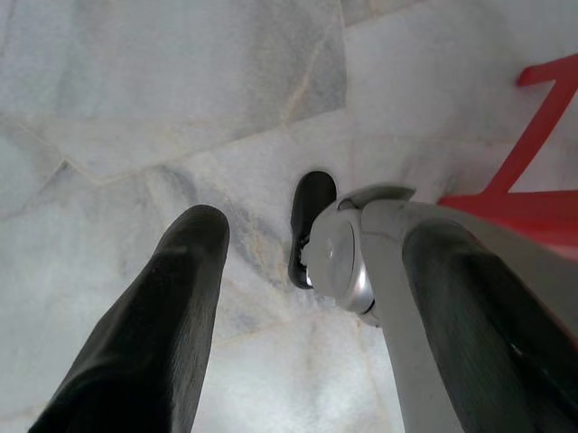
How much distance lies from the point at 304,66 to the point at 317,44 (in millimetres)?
43

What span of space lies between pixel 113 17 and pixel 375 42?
1.452ft

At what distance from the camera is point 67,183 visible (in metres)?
0.62

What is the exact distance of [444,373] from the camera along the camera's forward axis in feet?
0.26

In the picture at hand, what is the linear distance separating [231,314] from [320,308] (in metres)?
0.16

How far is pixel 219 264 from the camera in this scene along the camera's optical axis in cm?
9.2

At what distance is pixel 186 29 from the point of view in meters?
0.62

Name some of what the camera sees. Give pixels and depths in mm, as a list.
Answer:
- red stool leg (542,116): 537 mm

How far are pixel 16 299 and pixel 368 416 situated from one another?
65.7 cm

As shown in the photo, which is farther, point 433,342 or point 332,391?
point 332,391

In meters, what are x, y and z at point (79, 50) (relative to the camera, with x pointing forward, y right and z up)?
(0.610, -0.351, 0.275)

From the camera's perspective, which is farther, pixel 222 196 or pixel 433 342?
pixel 222 196

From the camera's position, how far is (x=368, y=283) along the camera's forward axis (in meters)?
0.24

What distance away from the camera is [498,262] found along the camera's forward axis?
7.4 centimetres

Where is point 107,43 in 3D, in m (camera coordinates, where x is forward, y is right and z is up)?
(0.612, -0.305, 0.288)

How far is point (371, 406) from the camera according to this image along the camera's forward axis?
670 millimetres

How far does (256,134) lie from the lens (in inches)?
24.89
